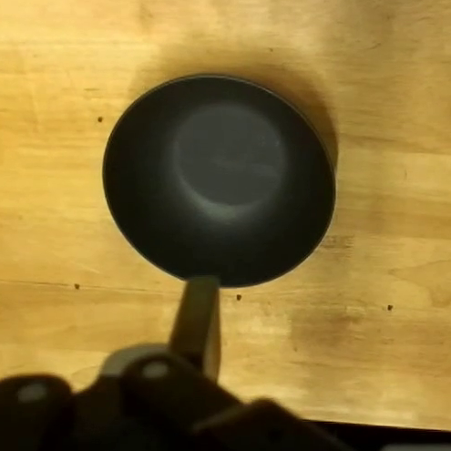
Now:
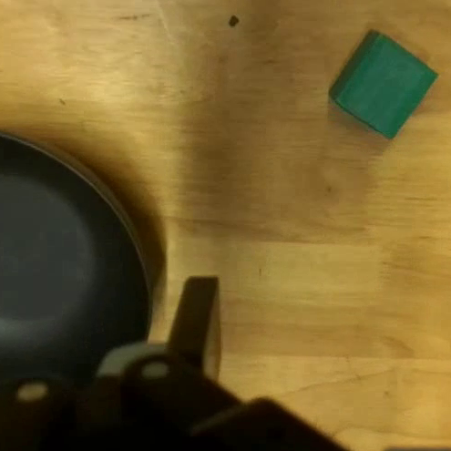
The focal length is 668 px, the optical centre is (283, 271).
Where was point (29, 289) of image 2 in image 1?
[239, 184]
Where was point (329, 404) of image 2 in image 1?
out of view
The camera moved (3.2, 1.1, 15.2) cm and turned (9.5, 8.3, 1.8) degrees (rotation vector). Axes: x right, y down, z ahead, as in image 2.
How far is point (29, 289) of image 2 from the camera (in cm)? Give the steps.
In image 1: (239, 184)
Lens distortion: small
Without the rotation = (239, 184) rotated by (-9.5, -8.3, -1.8) degrees = (140, 298)
Disparity in x = 140 − 29 = 111 px
Pixels from centre = 140 − 283 = -143 px
Depth = (focal length × move right − pixels from centre × move ahead) / disparity = (668 × 3.2 − (-143) × 15.2) / 111 = (2137.6 − (-2173.6)) / 111 = 4311.2 / 111 = 38.8 cm
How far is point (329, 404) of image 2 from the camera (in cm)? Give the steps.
In image 1: out of view, so can't triangulate
Estimated depth ≈ 43.3 cm
